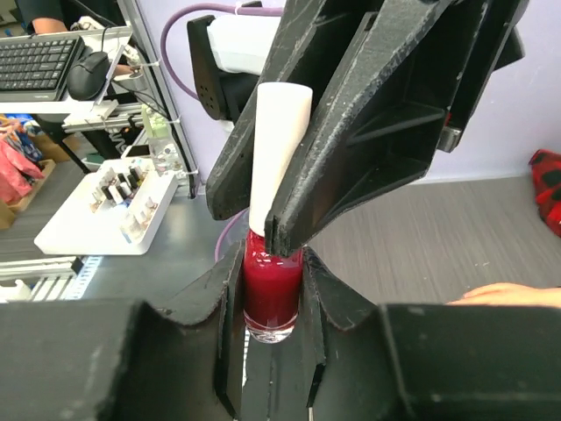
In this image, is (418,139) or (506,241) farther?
(506,241)

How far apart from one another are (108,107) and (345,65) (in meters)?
1.420

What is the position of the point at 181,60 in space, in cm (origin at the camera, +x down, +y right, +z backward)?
(-30.5, -20.7, -69.9)

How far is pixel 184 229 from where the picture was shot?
0.806m

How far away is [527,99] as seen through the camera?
734 mm

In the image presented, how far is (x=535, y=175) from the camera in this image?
73.6cm

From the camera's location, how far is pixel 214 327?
0.063 m

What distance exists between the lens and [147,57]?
2.256 ft

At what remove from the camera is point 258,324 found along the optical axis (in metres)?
0.117

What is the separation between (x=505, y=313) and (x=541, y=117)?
0.942 meters

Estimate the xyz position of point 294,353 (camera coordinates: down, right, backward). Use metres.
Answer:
(0.233, 0.021, -0.554)

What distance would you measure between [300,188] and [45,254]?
90.2 centimetres

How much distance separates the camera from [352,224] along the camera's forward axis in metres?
0.750

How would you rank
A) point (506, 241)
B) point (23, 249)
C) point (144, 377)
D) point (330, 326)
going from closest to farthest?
1. point (144, 377)
2. point (330, 326)
3. point (506, 241)
4. point (23, 249)

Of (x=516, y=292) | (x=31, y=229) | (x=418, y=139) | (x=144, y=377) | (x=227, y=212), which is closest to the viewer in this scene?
(x=144, y=377)

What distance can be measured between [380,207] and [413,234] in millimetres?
102

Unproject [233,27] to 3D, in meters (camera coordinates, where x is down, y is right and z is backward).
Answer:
(-0.186, -0.049, -0.348)

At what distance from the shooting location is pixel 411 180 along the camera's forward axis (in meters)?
0.130

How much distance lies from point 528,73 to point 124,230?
0.894 m

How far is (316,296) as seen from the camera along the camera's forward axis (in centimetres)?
8.8

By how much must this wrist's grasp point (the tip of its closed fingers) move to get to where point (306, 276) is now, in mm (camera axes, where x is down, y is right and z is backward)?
(3, 10, 43)

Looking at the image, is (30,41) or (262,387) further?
(30,41)

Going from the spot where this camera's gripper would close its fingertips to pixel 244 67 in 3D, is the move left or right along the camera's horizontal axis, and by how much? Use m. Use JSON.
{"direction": "left", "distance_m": 0.037}

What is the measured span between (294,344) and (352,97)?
538 millimetres

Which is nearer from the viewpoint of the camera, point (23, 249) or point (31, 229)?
point (23, 249)

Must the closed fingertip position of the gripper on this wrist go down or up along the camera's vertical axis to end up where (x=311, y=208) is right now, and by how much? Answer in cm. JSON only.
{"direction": "up", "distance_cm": 1.8}

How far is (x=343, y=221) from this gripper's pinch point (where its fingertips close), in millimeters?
624
